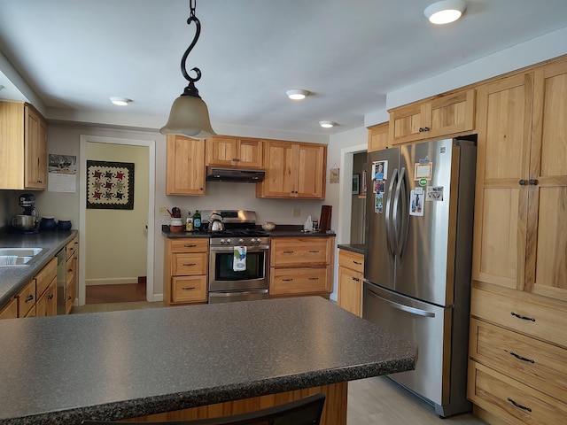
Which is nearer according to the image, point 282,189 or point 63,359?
point 63,359

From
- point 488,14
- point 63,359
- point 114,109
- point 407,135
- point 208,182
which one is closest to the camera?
point 63,359

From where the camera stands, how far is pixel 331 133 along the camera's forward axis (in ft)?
16.3

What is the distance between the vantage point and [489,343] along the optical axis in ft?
7.31

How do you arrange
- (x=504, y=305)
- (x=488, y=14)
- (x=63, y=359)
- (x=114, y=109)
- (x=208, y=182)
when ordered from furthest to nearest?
1. (x=208, y=182)
2. (x=114, y=109)
3. (x=504, y=305)
4. (x=488, y=14)
5. (x=63, y=359)

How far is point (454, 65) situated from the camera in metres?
2.44

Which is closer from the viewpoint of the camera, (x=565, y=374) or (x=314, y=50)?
(x=565, y=374)

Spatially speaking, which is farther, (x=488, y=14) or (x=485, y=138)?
(x=485, y=138)

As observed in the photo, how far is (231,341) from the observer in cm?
108

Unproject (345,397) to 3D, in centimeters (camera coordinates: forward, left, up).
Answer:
(119, -20, -59)

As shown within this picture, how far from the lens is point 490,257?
2.23m

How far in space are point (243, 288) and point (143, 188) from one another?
2.33 m

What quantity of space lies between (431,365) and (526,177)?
126 cm

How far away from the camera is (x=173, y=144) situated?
4.40 meters

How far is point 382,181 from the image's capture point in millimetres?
2807

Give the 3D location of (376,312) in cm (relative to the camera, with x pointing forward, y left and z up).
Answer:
(285, -71, -76)

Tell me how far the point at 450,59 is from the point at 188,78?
5.56ft

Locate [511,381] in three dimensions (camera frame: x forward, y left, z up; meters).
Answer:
(2.09, -1.27, -0.94)

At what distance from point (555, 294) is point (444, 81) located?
1496 mm

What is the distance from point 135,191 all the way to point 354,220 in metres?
3.38

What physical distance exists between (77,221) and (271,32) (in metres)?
3.38

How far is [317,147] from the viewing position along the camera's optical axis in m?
5.07

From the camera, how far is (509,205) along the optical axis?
213 centimetres
